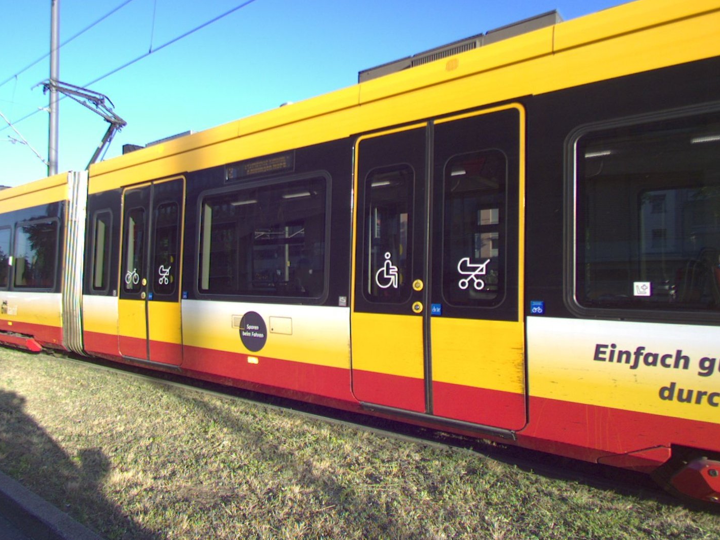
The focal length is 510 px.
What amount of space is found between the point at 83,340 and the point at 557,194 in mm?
6984

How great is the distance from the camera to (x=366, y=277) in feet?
15.8

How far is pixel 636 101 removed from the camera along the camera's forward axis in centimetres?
336

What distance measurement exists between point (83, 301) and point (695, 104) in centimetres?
764

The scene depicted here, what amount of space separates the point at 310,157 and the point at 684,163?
3.65m

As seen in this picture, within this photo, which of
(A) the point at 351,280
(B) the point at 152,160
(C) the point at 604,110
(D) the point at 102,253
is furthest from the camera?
(D) the point at 102,253

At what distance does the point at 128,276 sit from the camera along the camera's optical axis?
6758 millimetres

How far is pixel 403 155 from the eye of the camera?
4297 mm

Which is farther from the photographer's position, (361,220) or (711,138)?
(711,138)

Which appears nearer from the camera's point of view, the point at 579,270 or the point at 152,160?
the point at 579,270

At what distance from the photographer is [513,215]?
3.82 metres

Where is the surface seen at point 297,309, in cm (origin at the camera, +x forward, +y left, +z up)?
(496, 62, -38)

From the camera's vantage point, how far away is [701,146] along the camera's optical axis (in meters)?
5.09

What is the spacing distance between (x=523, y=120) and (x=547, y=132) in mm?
185

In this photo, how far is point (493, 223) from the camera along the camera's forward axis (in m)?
3.93

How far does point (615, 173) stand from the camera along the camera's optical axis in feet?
11.7

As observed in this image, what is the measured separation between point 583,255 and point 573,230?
18 centimetres

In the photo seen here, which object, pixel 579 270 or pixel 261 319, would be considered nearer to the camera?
pixel 579 270

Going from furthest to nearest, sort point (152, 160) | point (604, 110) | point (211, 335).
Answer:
1. point (152, 160)
2. point (211, 335)
3. point (604, 110)

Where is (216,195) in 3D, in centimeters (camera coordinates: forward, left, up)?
(573, 166, 83)

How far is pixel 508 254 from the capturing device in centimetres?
381

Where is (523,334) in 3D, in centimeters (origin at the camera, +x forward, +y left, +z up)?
(374, -114, -44)

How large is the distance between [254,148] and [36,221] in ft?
18.7
